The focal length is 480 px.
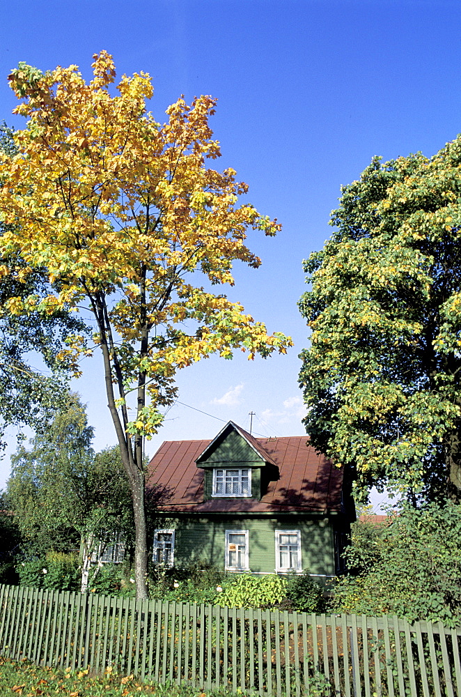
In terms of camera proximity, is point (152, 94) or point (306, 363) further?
point (306, 363)

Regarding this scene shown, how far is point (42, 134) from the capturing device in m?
10.2

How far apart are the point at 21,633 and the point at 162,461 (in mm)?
17741

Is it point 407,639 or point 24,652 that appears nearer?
point 407,639

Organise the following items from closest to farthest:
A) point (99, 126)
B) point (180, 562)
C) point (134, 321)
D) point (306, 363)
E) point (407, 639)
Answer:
point (407, 639) → point (99, 126) → point (134, 321) → point (306, 363) → point (180, 562)

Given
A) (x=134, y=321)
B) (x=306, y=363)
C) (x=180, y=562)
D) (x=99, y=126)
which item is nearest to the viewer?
(x=99, y=126)

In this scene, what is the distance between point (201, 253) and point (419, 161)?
11246 millimetres

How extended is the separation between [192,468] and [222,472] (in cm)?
307

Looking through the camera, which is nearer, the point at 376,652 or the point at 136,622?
the point at 376,652

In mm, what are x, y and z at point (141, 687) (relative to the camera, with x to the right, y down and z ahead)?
(-1570, 5992, 8547)

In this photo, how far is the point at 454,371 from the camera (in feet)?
56.8

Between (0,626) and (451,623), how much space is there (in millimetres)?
9829

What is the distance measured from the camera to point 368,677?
7.37 metres

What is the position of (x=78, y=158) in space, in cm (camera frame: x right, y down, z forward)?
(-338, -422, 1074)

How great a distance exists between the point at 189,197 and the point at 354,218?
390 inches

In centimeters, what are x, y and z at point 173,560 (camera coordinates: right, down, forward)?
(-279, 1027, 2348)

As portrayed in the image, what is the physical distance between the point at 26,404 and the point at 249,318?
10.0 m

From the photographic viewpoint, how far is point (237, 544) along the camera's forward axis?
74.9 feet

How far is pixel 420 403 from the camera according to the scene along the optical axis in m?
15.5

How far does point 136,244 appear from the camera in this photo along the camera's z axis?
456 inches

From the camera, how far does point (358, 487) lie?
16.7 metres

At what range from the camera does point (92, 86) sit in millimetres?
11359

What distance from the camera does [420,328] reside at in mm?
16078
